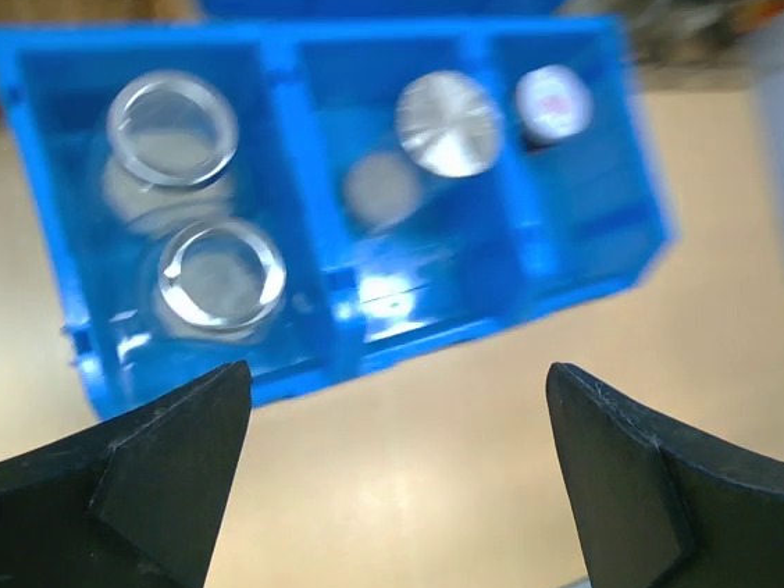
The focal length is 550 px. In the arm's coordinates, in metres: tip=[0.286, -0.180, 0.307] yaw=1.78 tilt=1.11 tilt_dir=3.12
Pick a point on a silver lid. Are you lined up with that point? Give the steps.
Silver lid: at (448, 117)
Going straight down, the gripper lands at: (265, 395)
Offset right in the image: about 0.090 m
Offset up in the image: about 0.169 m
Image right, in the arm's axes = (cos(yaw), sin(yaw)) = (cos(1.78), sin(1.78)) = (-0.208, 0.978)
Image up, in the arm's axes = (-sin(yaw), cos(yaw)) = (-0.978, -0.208)
Move = offset right * image right + offset up * image up = 0.090 * (-0.208, 0.978) + 0.169 * (-0.978, -0.208) = (-0.184, 0.053) m
Target = tip + move = (0.286, -0.180) + (-0.184, 0.053) = (0.102, -0.127) m
Distance to move = sqrt((-0.184)^2 + 0.053^2) = 0.191 m
Lined up (within 0.02 m)? 0.191 >= 0.02, so no
